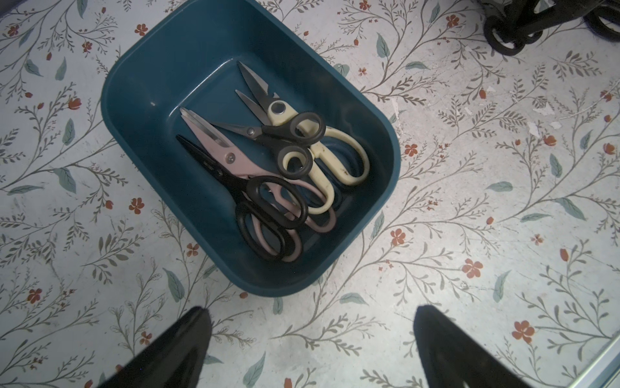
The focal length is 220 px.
Which way must you shift to be aligned with the black-handled scissors located at column 283, row 138: left or right? Reply in plain English.

Left!

Going 20 centimeters along the direction the fingers point: short of the black-handled scissors located at column 283, row 138 still? (Y/N)

N

According to the camera on the gripper, do we move up or down to point at the black-handled scissors located at column 283, row 138? Reply in plain English.

It has to go up to point at the black-handled scissors located at column 283, row 138.

